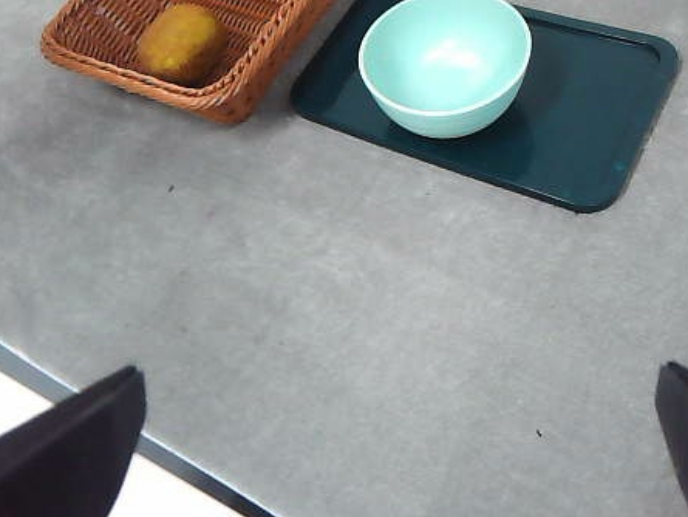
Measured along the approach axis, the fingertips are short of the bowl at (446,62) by 43 centimetres.
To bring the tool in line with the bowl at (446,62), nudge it right.
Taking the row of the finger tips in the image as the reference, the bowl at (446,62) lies above it.
